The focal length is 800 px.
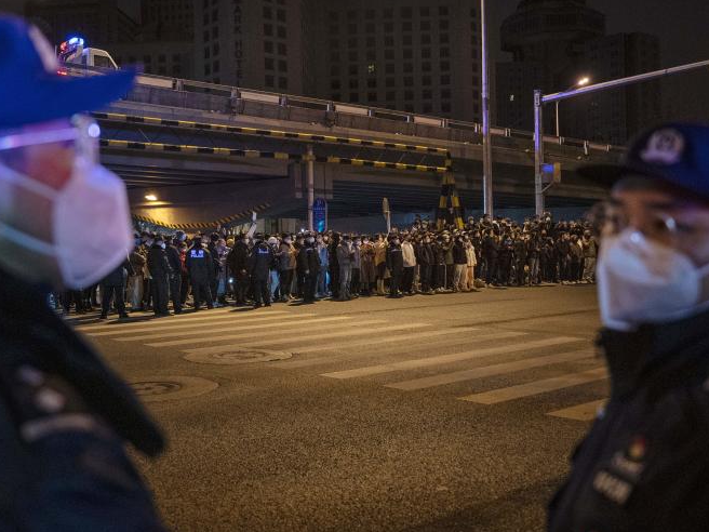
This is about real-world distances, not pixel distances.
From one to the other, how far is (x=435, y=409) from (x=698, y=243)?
5.91 m

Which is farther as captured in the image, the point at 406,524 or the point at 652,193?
the point at 406,524

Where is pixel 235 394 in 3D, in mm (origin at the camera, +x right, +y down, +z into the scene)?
(-1243, 1331, 8255)

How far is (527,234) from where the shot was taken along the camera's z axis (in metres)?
28.9

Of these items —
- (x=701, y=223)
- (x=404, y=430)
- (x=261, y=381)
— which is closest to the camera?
(x=701, y=223)

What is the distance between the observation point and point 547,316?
16.6 m

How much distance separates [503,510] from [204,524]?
1744 millimetres

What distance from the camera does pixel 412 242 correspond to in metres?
24.6

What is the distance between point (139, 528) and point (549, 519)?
1.06 m

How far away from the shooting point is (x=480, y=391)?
837 centimetres

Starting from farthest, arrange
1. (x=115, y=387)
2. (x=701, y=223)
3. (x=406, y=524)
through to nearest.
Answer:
(x=406, y=524) → (x=701, y=223) → (x=115, y=387)

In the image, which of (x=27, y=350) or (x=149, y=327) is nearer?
(x=27, y=350)

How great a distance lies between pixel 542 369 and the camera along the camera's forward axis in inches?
388

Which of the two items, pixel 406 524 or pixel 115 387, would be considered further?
pixel 406 524

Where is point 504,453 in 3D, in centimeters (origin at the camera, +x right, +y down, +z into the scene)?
(111, 140, 603)

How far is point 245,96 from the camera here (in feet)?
113

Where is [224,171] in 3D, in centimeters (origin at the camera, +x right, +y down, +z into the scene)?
(-652, -473, 3948)

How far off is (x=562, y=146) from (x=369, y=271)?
31.6m

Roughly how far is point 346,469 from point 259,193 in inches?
1511

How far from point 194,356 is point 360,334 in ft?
10.9

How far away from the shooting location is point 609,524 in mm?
1493

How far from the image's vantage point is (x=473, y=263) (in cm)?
2584

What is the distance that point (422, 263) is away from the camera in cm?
2443
